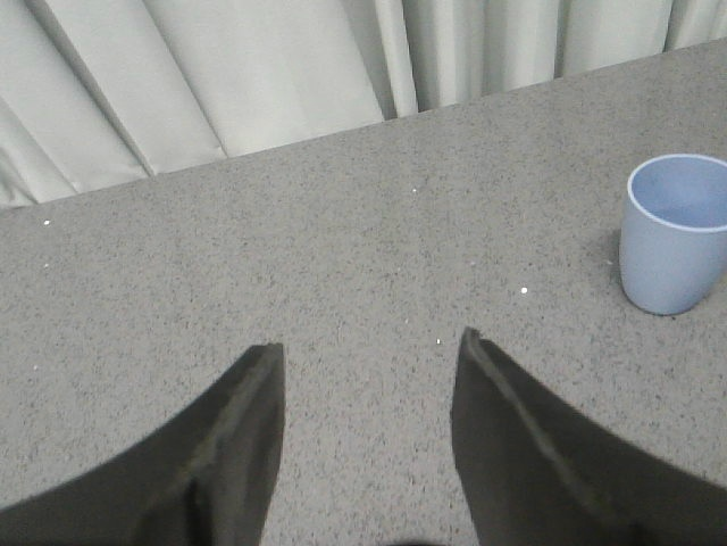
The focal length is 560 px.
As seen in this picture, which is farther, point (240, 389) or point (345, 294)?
point (345, 294)

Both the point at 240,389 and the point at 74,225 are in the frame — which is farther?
the point at 74,225

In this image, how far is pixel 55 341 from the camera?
51.2 cm

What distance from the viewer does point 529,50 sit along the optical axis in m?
0.655

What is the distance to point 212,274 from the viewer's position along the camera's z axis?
0.540 meters

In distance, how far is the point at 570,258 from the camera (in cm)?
48.2

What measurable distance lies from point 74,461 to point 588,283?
42.6cm

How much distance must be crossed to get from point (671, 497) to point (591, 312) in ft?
1.322

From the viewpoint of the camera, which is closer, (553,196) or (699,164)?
(699,164)

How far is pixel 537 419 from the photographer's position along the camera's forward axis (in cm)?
8.3

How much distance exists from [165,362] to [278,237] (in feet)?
0.529

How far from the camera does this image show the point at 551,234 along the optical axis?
19.85 inches

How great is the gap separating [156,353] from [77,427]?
0.079 m

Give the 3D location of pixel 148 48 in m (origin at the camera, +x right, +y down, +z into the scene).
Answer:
(-0.215, -0.198, 0.558)

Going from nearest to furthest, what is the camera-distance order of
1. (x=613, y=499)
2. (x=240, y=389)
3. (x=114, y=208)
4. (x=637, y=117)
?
1. (x=613, y=499)
2. (x=240, y=389)
3. (x=637, y=117)
4. (x=114, y=208)

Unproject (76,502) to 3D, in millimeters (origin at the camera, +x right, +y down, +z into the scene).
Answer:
(-33, 29, 64)

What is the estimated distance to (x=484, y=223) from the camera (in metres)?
0.528

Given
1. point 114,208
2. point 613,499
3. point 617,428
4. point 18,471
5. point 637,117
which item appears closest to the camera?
point 613,499

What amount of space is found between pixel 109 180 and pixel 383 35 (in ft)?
1.185

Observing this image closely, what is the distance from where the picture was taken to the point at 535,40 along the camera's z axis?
0.646 m

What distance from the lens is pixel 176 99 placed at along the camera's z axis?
23.76 inches

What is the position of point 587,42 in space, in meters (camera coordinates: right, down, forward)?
(0.275, -0.252, 0.692)

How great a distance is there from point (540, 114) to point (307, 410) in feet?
1.384
